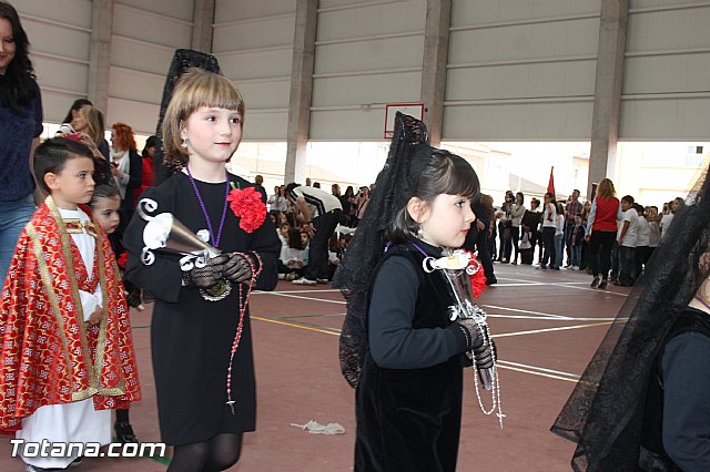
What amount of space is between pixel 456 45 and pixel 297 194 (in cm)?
1067

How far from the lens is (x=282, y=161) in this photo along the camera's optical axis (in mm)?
34844

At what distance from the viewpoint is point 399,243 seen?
2.28 metres

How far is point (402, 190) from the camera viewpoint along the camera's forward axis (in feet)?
7.45

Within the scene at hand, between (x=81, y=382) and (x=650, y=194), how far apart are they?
36.7m

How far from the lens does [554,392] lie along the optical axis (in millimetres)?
4902

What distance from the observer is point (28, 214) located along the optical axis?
330cm

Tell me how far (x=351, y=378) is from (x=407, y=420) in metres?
0.33

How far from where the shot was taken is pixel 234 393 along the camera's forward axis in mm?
2342

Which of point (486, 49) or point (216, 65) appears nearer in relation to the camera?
point (216, 65)

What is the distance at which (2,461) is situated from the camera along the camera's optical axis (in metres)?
3.17

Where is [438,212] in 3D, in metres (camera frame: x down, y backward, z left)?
(-0.06, -2.20, -0.22)

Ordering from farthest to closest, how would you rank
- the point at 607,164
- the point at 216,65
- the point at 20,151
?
the point at 607,164 > the point at 20,151 > the point at 216,65

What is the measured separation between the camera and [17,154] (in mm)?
3275

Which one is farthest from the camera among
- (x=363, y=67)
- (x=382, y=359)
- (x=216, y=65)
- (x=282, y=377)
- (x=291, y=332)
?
(x=363, y=67)

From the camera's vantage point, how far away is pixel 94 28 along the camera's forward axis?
23.1 metres

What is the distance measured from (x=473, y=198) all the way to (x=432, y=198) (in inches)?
4.6

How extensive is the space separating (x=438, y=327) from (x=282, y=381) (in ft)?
8.87

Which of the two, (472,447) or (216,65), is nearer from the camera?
(216,65)

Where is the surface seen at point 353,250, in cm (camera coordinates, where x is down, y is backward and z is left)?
(4, -234, 0)

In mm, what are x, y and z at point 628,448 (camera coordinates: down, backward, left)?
(430, -1689, -553)

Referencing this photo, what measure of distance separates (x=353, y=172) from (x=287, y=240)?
21169mm
